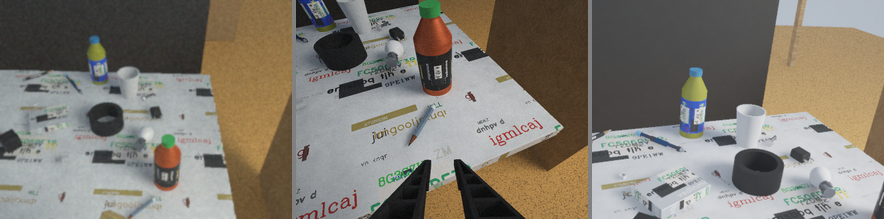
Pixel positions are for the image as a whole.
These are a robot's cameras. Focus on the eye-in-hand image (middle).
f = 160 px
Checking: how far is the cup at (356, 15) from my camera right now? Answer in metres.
It's roughly 0.448 metres from the lens.

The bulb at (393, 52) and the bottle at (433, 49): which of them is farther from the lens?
Probably the bulb.

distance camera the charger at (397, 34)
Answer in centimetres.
Roughly 44.4 centimetres.

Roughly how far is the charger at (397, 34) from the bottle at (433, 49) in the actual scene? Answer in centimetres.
~26.7 centimetres

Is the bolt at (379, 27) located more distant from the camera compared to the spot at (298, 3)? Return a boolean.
false

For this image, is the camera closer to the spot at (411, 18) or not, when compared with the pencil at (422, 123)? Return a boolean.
false

